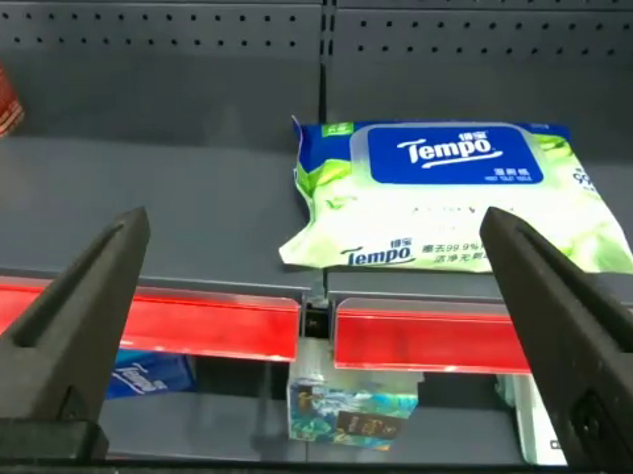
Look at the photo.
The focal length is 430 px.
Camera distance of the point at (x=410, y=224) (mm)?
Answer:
Estimated at 248 millimeters.
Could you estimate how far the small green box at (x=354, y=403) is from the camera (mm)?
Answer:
Close to 466 millimeters.
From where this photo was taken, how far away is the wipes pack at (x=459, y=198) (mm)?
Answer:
250 millimeters from the camera.
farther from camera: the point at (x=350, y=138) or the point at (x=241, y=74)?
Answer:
It would be the point at (x=241, y=74).
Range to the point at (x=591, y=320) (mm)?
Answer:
87 millimeters from the camera.
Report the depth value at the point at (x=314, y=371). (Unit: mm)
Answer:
It's about 434 millimeters away.
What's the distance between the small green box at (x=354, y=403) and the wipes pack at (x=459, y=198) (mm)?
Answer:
296 millimeters
